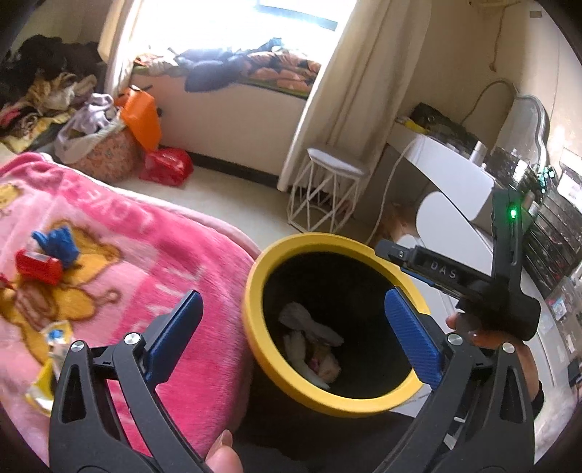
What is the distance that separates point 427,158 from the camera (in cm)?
72.3

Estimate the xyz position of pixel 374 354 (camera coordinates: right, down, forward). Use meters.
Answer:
(0.140, 0.207, 0.316)

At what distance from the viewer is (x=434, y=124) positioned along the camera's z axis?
92.1cm

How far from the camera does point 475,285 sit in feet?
0.36

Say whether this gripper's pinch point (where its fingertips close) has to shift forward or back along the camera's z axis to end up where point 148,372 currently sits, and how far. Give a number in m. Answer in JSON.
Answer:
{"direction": "back", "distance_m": 0.076}

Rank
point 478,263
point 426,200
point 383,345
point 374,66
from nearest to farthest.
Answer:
point 383,345
point 478,263
point 426,200
point 374,66

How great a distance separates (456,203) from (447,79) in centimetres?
104.2

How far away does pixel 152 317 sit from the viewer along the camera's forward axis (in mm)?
186

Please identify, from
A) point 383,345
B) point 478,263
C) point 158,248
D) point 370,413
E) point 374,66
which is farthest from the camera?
point 374,66

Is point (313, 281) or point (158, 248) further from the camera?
point (313, 281)

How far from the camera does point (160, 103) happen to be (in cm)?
118.3

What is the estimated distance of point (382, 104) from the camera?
1.04 m

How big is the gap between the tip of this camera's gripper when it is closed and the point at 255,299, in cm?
10.5

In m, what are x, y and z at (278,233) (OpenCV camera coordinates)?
(-0.064, 0.009, 1.172)

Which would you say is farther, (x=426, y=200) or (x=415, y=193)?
(x=415, y=193)

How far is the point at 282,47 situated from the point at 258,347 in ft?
4.95

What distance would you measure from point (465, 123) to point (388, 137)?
1.765 ft

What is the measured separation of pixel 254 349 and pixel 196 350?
5.8 centimetres

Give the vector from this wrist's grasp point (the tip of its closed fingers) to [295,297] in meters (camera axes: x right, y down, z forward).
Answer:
(0.008, 0.082, 0.254)

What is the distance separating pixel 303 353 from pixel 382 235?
3.149 feet

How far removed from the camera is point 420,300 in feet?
0.96

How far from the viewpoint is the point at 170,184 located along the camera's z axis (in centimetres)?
121.2

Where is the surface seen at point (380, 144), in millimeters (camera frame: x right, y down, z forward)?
(530, -516, 1184)

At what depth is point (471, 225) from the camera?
457 mm

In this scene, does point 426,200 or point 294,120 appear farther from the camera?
point 294,120

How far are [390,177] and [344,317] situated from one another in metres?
1.14

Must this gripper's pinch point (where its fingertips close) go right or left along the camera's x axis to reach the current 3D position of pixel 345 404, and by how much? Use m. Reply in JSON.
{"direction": "right", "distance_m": 0.049}
